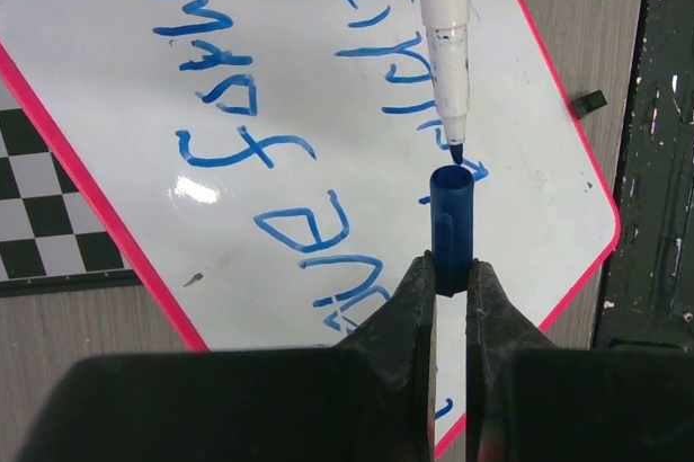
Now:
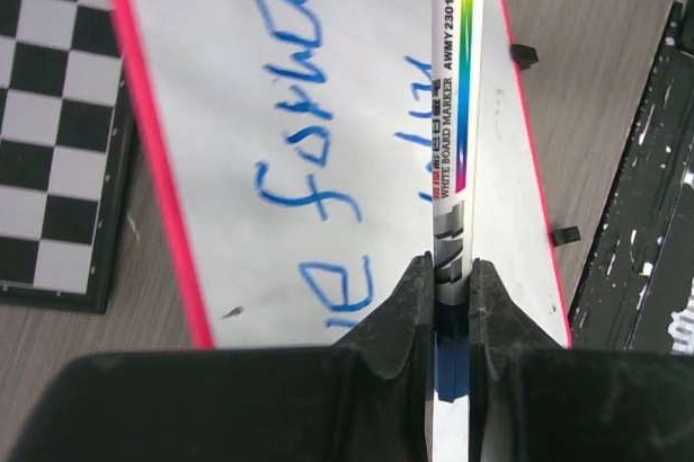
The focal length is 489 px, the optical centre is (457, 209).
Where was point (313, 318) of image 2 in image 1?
[283, 264]
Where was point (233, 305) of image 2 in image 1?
[192, 274]
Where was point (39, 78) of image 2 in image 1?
hidden
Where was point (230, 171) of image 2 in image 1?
[148, 149]
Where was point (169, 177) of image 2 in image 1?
[84, 173]
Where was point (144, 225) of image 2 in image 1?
hidden
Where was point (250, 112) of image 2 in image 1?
[152, 83]
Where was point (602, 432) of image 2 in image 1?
on the gripper
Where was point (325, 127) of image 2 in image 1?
[246, 74]
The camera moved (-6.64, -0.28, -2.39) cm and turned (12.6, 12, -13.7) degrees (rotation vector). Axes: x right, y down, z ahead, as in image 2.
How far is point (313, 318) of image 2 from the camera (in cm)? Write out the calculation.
In image 1: (283, 264)
Lens distortion: small
Without the rotation = (283, 264) rotated by (-12.6, -12, 13.7) degrees = (122, 325)
Shift in x = 122 - 313 = -191 px
Pixels from centre = 122 - 457 = -335 px
Depth = (focal length * move right - pixels from centre * move ahead) / shift = (489 * (-6.64) - (-335) * (-2.39)) / (-191) = (-3246.96 - 800.65) / (-191) = -4047.61 / (-191) = 21.2 cm
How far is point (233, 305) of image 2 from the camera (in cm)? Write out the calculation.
In image 1: (192, 274)
Lens distortion: small
Without the rotation = (192, 274) rotated by (-12.6, -12, 13.7) degrees = (-1, 314)
Shift in x = -1 - 233 = -234 px
Pixels from centre = -1 - 457 = -458 px
Depth = (focal length * move right - pixels from centre * move ahead) / shift = (489 * (-6.64) - (-458) * (-2.39)) / (-234) = (-3246.96 - 1094.62) / (-234) = -4341.58 / (-234) = 18.6 cm
